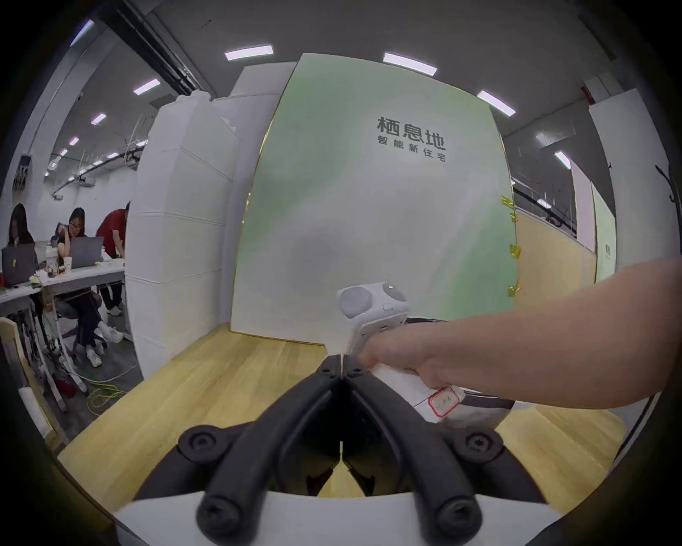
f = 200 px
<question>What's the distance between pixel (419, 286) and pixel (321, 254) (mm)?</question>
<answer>My estimate is 345mm.</answer>
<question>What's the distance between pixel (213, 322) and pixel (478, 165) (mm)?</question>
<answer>My estimate is 1248mm.</answer>
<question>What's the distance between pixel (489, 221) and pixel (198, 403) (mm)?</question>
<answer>My estimate is 1102mm.</answer>
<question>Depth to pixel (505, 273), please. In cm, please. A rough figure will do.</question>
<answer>70cm.</answer>
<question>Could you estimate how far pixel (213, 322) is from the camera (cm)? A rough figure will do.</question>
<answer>Looks like 58cm.</answer>
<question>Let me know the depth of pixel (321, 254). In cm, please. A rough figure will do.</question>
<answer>63cm or so.</answer>
